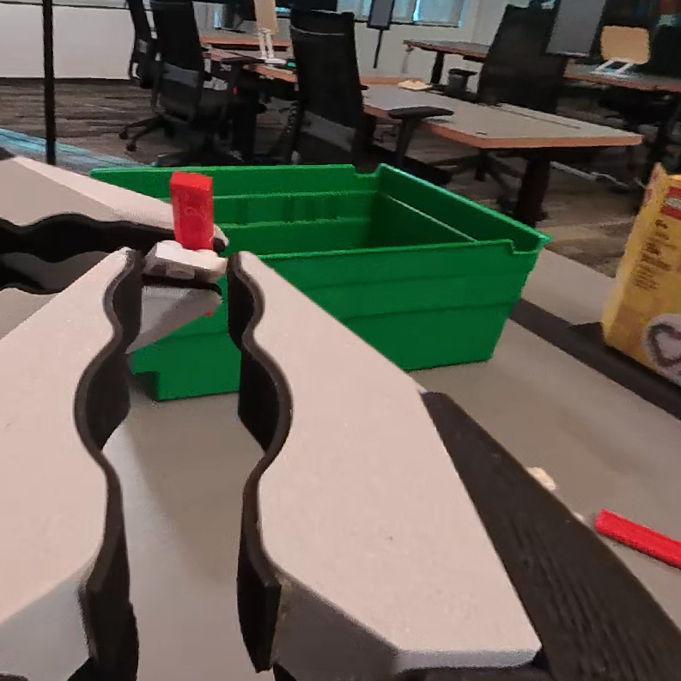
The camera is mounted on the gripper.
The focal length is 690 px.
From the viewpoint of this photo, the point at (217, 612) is 299 millimetres away.
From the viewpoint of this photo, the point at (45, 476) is 77 millimetres away.
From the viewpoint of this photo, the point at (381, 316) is 482 millimetres away.
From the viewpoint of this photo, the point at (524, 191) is 2660 millimetres away.
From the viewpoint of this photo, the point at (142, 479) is 363 millimetres away.
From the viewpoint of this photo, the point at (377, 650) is 67 millimetres away.
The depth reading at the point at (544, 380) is 551 millimetres.
